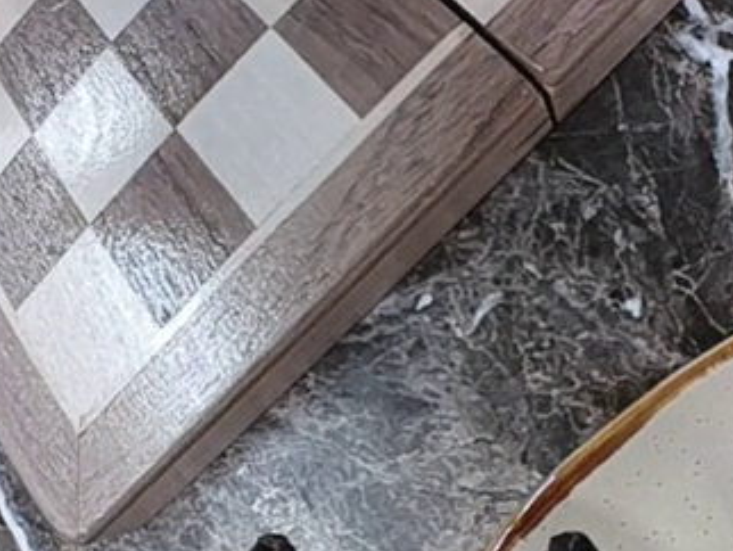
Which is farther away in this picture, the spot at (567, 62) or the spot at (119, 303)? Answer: the spot at (119, 303)
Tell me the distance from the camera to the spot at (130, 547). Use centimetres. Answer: 18.6 centimetres
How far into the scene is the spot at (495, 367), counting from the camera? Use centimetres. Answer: 16.4 centimetres
